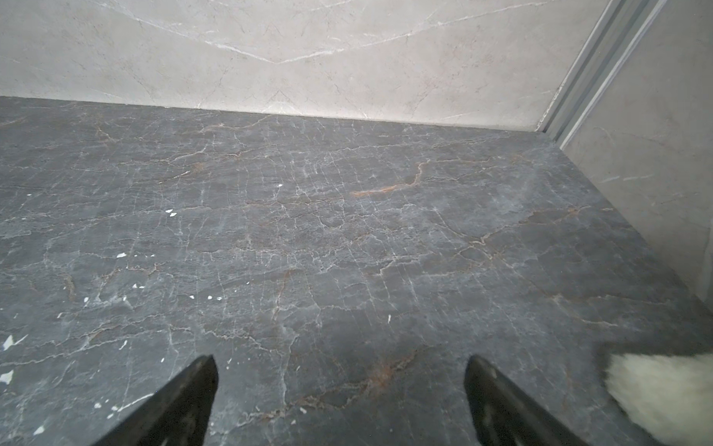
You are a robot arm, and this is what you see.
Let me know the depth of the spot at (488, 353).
Its depth is about 183 mm.
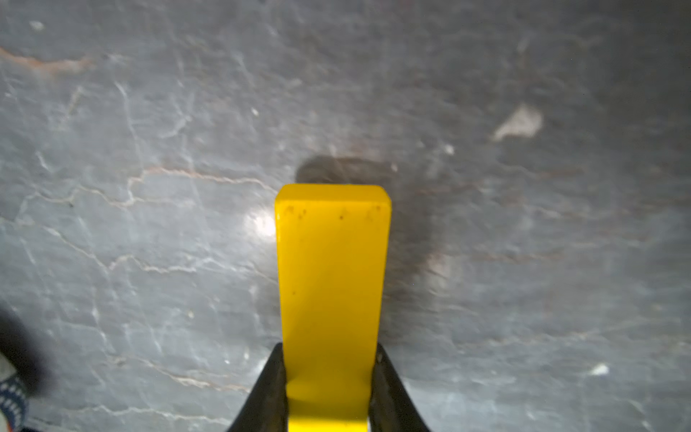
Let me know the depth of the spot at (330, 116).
Its depth is about 69 mm.
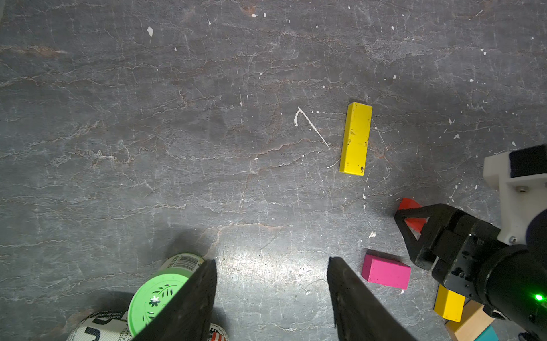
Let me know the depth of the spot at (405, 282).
Its depth is about 261 mm.
